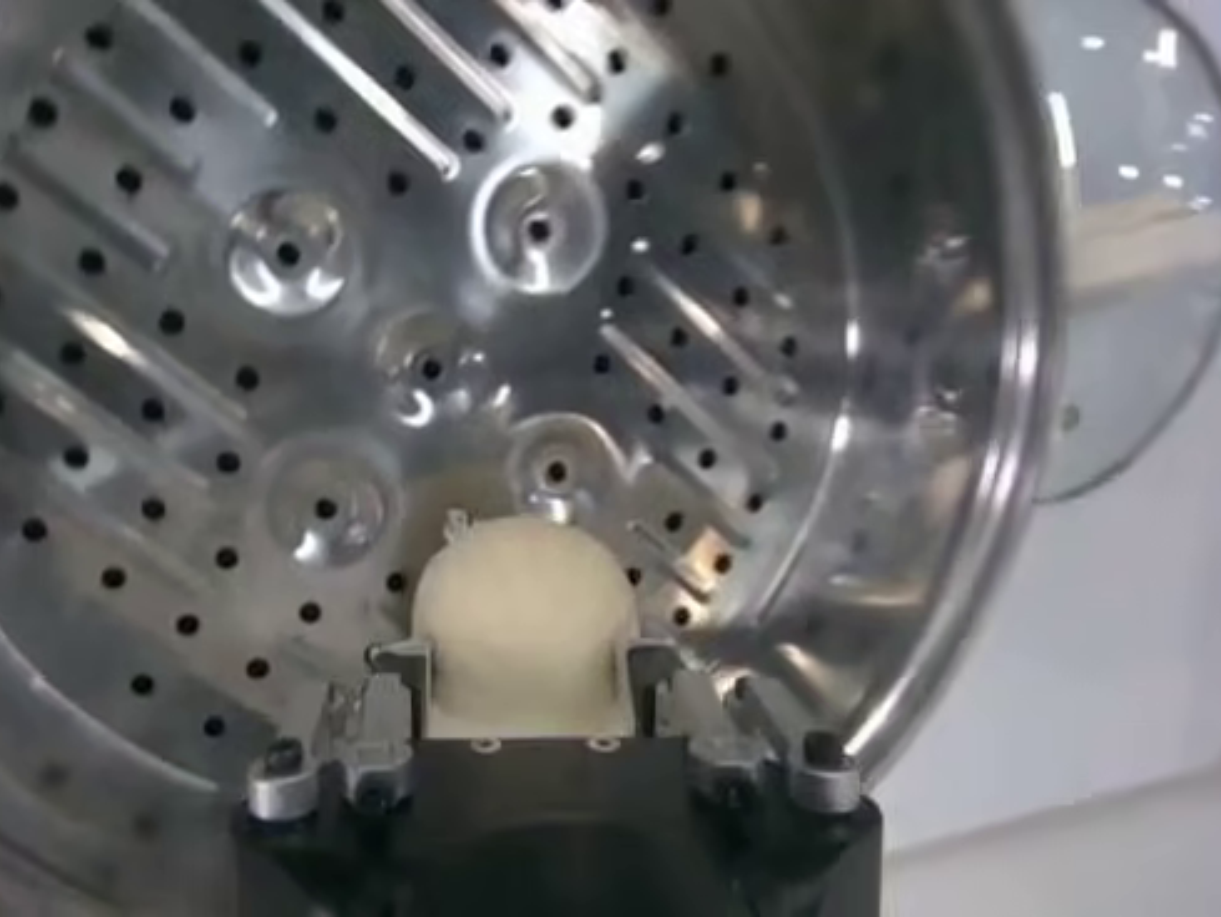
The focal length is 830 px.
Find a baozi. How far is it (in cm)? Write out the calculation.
Pixel: (524, 624)
Edges: (412, 625), (639, 625)
Apparent size = 639 - 412 = 227 px
Physical size ≈ 6.4 cm
Depth = focal length * physical size / apparent size = 830 * 6.4 / 227 = 23.4 cm
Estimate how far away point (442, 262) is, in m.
0.229
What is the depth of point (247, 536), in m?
0.228
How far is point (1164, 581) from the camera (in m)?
0.508
